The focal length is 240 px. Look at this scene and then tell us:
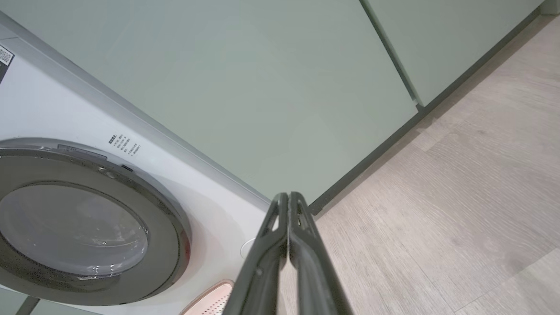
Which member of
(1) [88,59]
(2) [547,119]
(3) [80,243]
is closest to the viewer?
(1) [88,59]

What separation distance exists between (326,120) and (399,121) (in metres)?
0.194

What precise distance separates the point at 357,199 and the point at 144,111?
555 mm

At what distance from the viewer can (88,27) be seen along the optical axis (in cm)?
37.1

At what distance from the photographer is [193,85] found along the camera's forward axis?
17.34 inches

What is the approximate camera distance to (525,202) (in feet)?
1.238

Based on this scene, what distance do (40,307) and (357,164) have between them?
1016 mm

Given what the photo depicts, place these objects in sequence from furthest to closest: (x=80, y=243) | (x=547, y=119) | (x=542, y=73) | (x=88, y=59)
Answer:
(x=80, y=243) > (x=542, y=73) > (x=547, y=119) > (x=88, y=59)

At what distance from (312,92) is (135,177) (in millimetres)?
387

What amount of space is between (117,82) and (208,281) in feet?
1.921

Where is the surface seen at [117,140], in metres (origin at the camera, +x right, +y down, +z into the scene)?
(-0.302, -0.032, 0.442)

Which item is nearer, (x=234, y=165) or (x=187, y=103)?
(x=187, y=103)

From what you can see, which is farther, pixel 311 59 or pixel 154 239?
pixel 154 239

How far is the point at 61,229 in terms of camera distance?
21.37 inches

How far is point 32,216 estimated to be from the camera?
50.4cm

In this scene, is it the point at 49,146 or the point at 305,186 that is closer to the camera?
the point at 49,146

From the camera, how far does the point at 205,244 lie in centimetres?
61.2

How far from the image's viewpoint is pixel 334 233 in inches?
24.93

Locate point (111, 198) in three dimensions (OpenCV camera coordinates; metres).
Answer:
(-0.339, 0.082, 0.466)

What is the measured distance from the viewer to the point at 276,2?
16.20 inches

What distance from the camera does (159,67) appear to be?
416 millimetres

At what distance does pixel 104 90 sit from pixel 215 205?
1.020 feet

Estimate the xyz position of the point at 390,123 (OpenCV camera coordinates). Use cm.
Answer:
(27.1, -8.4, 57.2)
